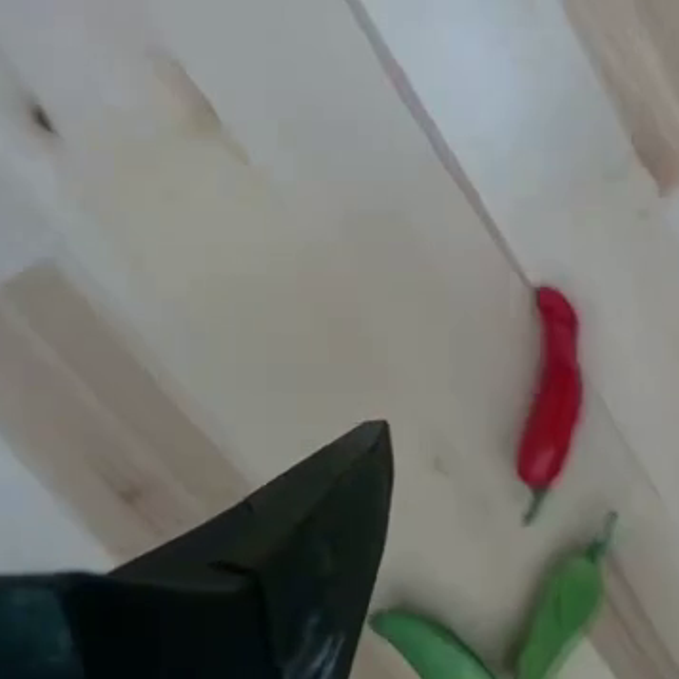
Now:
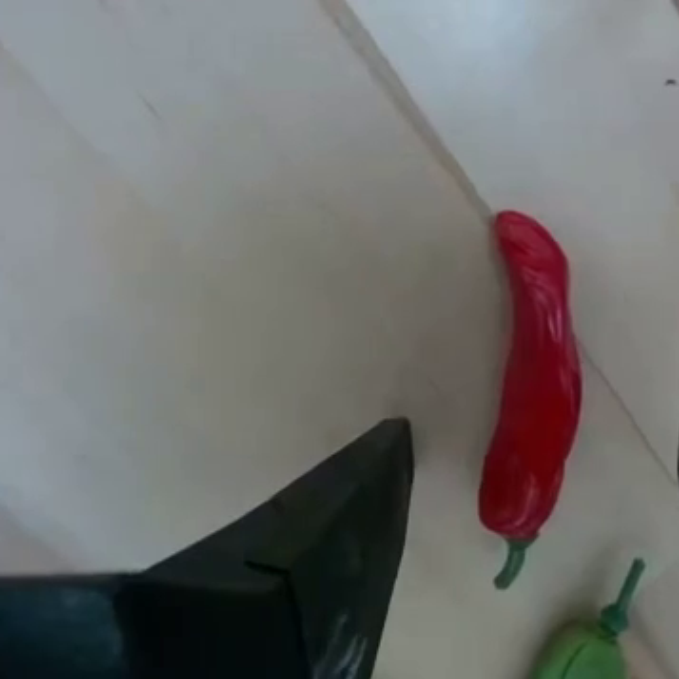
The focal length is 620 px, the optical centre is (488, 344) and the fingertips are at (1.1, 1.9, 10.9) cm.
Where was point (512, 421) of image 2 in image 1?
[539, 412]
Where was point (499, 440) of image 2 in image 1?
[531, 424]
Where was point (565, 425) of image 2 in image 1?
[572, 416]
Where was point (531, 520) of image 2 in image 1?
[550, 476]
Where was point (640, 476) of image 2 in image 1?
[615, 456]
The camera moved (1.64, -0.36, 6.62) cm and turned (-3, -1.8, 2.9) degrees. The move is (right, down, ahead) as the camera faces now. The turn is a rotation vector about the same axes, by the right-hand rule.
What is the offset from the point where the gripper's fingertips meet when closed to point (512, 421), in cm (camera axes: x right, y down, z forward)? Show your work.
Match in image 1: (539, 412)
Lens distortion: small
With the camera's turn undone = (539, 412) rotated by (3, 1.8, -2.9) degrees = (561, 376)
Parallax in x = 561 - 512 = 49 px
Pixels from centre = 561 - 488 = 73 px
Depth = (focal length * move right - pixels from centre * move ahead) / parallax = (620 * 1.64 - 73 * 6.62) / 49 = (1016.8 - 483.26) / 49 = 533.54 / 49 = 10.9 cm
Right of the camera = (x - centre x) * depth / focal length = (512 - 488) * 10.9 / 620 = 0.4 cm
Down from the camera = (y - centre y) * depth / focal length = (421 - 344) * 10.9 / 620 = 1.4 cm
Offset = (right, down, depth) - fingertips = (0.4, 1.4, 10.9) - (1.1, 1.9, 10.9) = (-0.7, -0.5, 0.0) cm
Between the fingers? yes
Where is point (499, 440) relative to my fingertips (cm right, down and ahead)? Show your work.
Match in image 1: (531, 424)
Lens distortion: small
With the camera's turn undone = (531, 424) rotated by (3, 1.8, -2.9) degrees = (554, 389)
Parallax in x = 554 - 499 = 55 px
Pixels from centre = 554 - 488 = 66 px
Depth = (focal length * move right - pixels from centre * move ahead) / parallax = (620 * 1.64 - 66 * 6.62) / 55 = (1016.8 - 436.92) / 55 = 579.88 / 55 = 10.5 cm
Right of the camera = (x - centre x) * depth / focal length = (499 - 488) * 10.5 / 620 = 0.2 cm
Down from the camera = (y - centre y) * depth / focal length = (440 - 344) * 10.5 / 620 = 1.6 cm
Offset = (right, down, depth) - fingertips = (0.2, 1.6, 10.5) - (1.1, 1.9, 10.9) = (-0.9, -0.3, -0.4) cm
Between the fingers? yes
